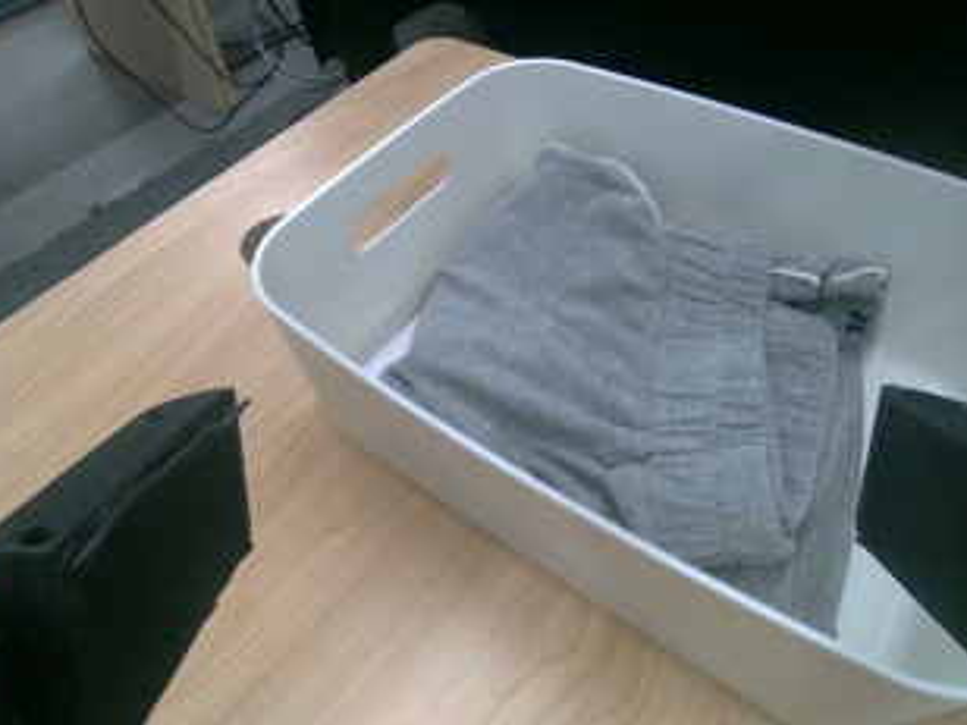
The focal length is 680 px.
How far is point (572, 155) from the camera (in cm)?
33.6
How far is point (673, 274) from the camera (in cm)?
29.2
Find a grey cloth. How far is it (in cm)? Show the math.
Pixel: (607, 356)
Opposite edges: (456, 253), (825, 461)
Size in the image = sqrt((825 - 456)**2 + (461 - 253)**2) = 424 px
True size ~ 18.8 cm
Depth = focal length * true size / size in the image = 680 * 18.8 / 424 = 30.2 cm
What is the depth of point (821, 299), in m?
0.31
